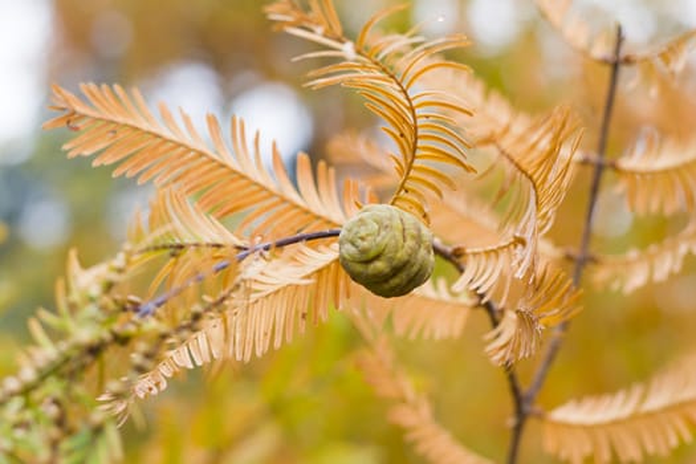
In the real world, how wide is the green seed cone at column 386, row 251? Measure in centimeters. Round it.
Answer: 2 cm.
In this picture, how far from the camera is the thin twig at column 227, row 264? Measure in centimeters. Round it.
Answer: 23 cm.
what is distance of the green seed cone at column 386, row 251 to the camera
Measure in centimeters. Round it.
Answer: 20 cm.
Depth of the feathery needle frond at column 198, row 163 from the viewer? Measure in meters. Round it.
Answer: 0.24 m.
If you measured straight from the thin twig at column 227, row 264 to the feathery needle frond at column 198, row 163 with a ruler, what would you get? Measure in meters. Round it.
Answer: 0.03 m.
